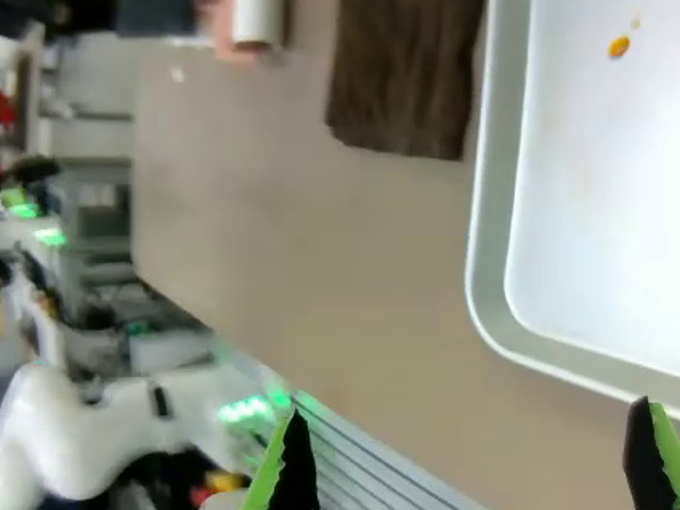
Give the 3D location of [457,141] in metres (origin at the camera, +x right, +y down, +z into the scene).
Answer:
(0.084, -0.081, 0.408)

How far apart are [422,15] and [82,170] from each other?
2059mm

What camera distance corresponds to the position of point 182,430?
850 mm

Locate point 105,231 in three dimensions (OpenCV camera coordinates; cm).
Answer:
(-98.7, -9.7, 232.7)

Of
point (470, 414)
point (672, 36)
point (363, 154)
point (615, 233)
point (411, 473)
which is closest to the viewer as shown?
point (672, 36)

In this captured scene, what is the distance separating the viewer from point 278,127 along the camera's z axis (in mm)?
598

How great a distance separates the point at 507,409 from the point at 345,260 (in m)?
0.203

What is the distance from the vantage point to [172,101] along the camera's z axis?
820 millimetres

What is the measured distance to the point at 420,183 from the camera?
446 mm

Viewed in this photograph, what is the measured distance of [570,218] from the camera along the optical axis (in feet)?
1.136

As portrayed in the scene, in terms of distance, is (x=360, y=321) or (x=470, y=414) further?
(x=360, y=321)

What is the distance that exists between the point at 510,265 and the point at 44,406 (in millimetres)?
661

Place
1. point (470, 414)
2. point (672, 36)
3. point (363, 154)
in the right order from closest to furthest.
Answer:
point (672, 36)
point (470, 414)
point (363, 154)

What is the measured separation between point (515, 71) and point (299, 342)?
1.159 ft

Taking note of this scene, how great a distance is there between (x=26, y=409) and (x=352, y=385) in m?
0.502

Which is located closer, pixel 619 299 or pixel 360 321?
pixel 619 299

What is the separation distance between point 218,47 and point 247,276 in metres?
0.260

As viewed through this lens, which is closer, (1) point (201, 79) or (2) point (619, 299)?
(2) point (619, 299)

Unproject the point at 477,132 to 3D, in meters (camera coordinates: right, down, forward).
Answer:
(0.096, -0.087, 0.399)

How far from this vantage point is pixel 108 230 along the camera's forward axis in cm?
235.6

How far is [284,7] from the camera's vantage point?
57.3 cm

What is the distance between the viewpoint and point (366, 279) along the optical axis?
0.506m

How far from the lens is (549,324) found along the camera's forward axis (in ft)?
1.190
